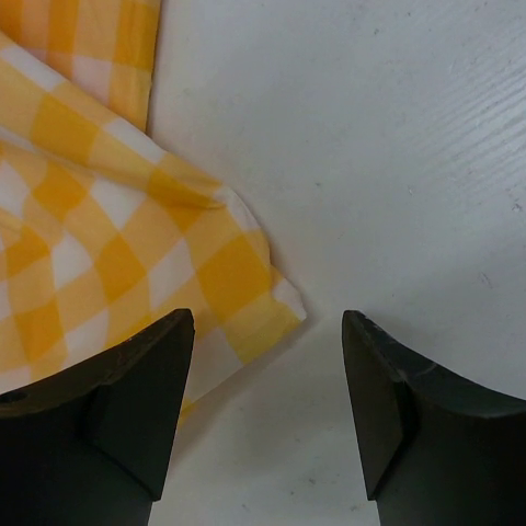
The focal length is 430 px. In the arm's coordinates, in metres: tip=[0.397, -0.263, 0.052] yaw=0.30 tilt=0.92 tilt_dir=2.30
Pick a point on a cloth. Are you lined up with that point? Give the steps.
Cloth: at (79, 232)
Where the gripper would land if lowered straight down: (295, 308)
Error right in the picture ≈ -0.115 m
Error up in the picture ≈ 0.029 m
Picture right, in the arm's axes = (cos(yaw), sin(yaw)) = (cos(0.30), sin(0.30)) = (0.955, 0.296)
Picture up, in the arm's axes = (-sin(yaw), cos(yaw)) = (-0.296, 0.955)
Move = error right * picture right + error up * picture up = -0.115 * (0.955, 0.296) + 0.029 * (-0.296, 0.955) = (-0.118, -0.006) m
Target = tip + move = (0.397, -0.263) + (-0.118, -0.006) = (0.279, -0.269) m
Distance to move = sqrt((-0.118)^2 + (-0.006)^2) = 0.118 m
Lined up (within 0.02 m)? 0.118 >= 0.02, so no
